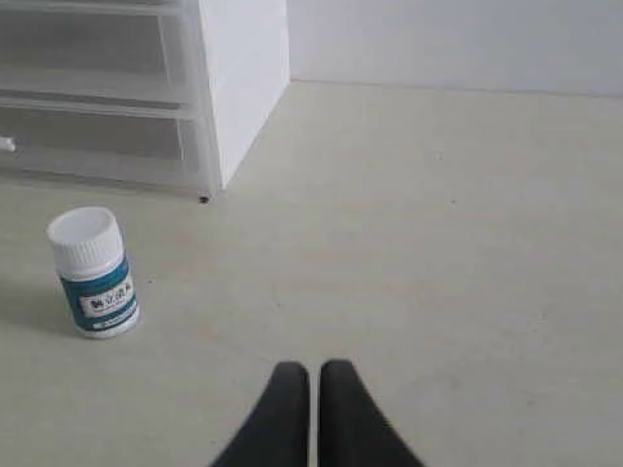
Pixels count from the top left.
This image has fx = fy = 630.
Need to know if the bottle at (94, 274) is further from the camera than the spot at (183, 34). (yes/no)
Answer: no
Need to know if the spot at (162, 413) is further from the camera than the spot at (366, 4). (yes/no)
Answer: no
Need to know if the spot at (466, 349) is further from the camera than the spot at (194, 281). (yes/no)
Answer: no
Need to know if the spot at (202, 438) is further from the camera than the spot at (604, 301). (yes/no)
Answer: no
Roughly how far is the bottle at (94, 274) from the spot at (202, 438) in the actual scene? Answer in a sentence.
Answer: The segment joining the bottle at (94, 274) and the spot at (202, 438) has a length of 0.107m.
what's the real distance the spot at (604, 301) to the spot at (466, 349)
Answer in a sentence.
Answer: The direct distance between the spot at (604, 301) and the spot at (466, 349) works out to 0.099m.
